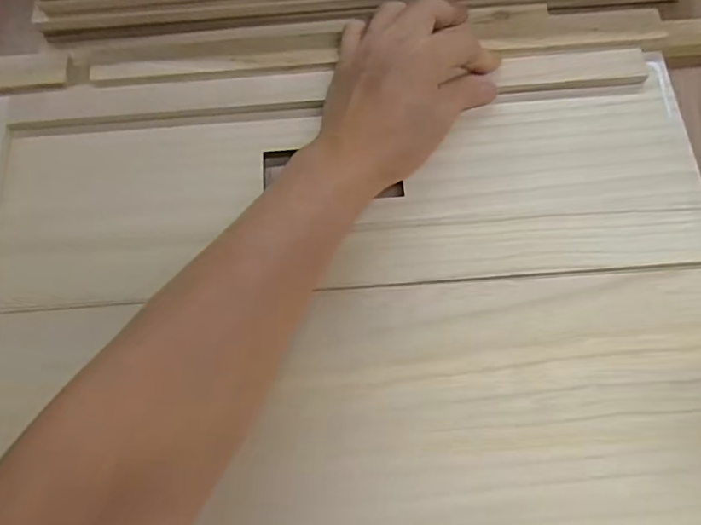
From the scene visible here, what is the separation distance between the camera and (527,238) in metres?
0.340

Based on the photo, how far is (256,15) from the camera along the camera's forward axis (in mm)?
388

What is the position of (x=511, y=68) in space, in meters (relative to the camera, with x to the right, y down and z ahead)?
(0.106, -0.127, 0.367)

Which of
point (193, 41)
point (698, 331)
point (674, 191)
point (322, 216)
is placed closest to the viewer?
point (322, 216)

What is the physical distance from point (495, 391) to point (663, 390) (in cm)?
8.9

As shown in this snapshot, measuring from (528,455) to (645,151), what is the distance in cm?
20.7

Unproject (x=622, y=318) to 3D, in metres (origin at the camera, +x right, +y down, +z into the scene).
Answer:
(0.153, 0.031, 0.314)

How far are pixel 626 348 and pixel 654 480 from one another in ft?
0.224

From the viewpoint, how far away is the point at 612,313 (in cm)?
31.4

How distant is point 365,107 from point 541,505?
231 mm

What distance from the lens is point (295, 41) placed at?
14.86 inches

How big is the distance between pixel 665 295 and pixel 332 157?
0.206m

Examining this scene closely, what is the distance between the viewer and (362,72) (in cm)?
32.1

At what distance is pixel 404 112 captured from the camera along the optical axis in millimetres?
308

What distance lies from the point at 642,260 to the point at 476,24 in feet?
0.622

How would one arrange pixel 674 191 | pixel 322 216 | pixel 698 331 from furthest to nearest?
pixel 674 191, pixel 698 331, pixel 322 216

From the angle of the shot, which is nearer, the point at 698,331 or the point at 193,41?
the point at 698,331

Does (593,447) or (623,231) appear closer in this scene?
(593,447)

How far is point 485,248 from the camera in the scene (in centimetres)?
33.6

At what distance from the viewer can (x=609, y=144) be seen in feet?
1.180

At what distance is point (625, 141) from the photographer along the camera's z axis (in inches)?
14.17

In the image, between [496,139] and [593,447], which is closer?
[593,447]

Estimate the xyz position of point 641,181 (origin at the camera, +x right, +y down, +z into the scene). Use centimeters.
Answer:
(18.4, -5.1, 35.2)
